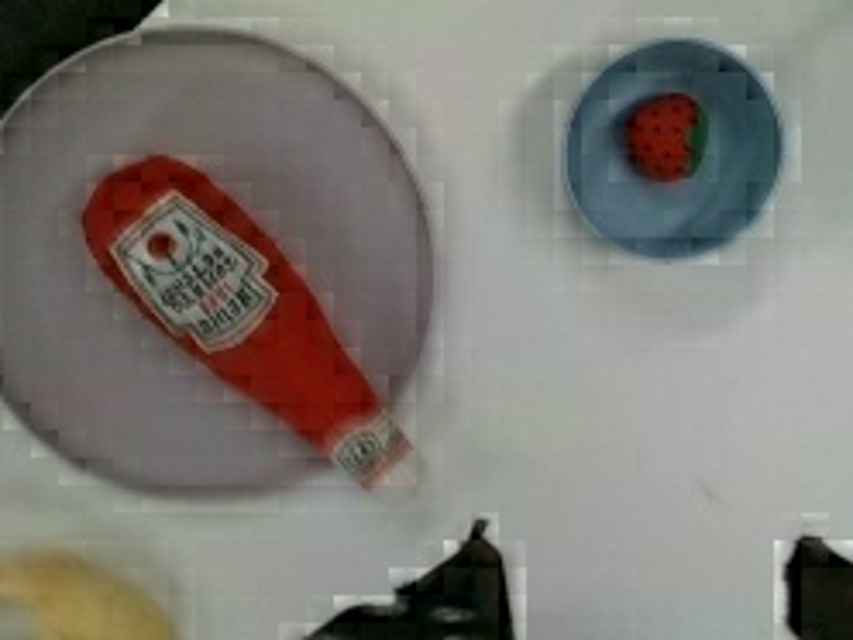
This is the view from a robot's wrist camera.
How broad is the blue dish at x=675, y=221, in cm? 10.8 cm
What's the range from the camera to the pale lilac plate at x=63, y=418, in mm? 545 mm
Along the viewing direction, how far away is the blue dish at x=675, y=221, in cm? 54.4 cm
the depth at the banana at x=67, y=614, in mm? 546 mm
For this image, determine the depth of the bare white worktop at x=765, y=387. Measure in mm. 567 mm
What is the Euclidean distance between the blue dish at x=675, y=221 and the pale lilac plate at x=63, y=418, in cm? 32.9 cm
